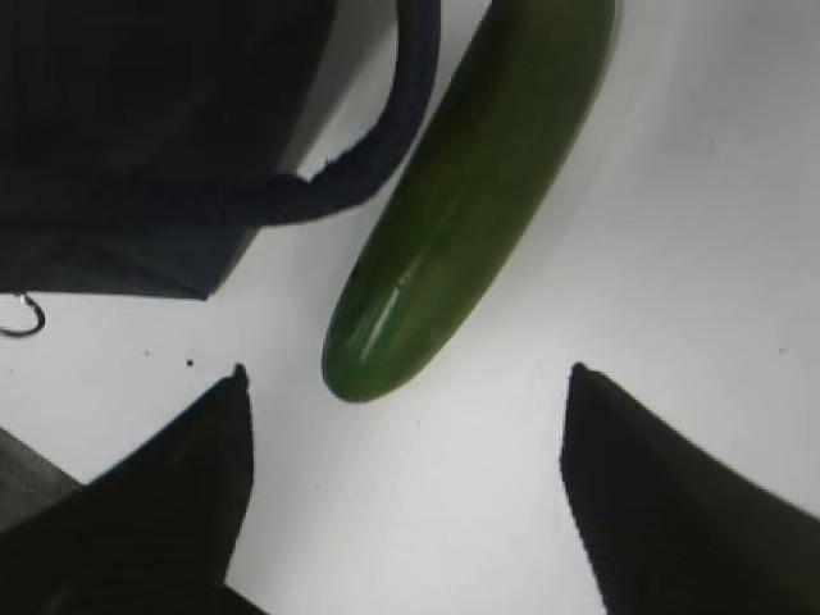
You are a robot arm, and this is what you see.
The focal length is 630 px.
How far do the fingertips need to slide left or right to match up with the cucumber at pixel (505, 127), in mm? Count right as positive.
35
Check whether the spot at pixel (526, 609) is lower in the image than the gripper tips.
yes
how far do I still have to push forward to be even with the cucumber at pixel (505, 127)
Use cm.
11.2
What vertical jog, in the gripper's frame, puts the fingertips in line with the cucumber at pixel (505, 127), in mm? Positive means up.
34
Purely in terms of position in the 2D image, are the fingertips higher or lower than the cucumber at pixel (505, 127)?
lower
